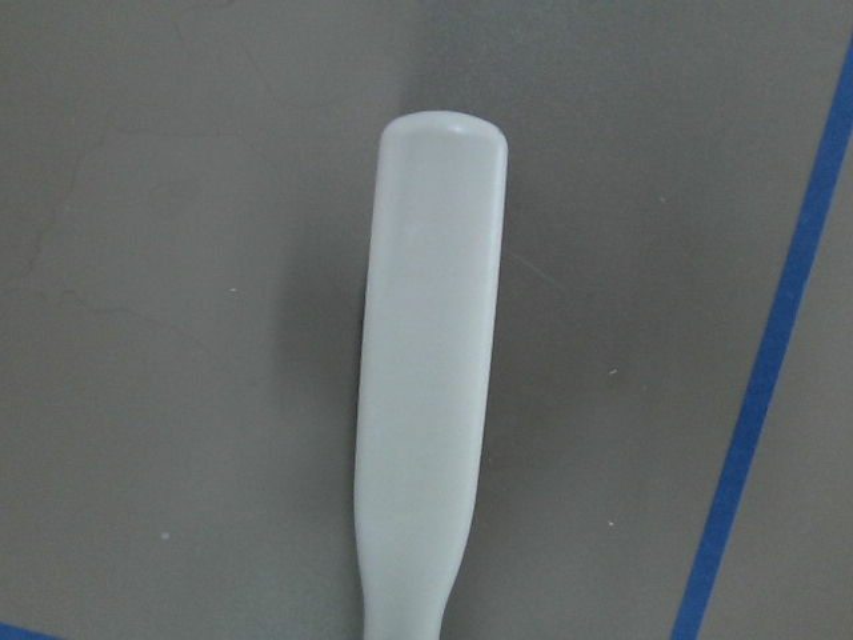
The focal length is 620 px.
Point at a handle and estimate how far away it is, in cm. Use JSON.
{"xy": [427, 375], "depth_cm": 19.5}
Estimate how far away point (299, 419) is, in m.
0.24
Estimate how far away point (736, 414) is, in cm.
23.7
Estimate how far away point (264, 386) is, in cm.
24.3
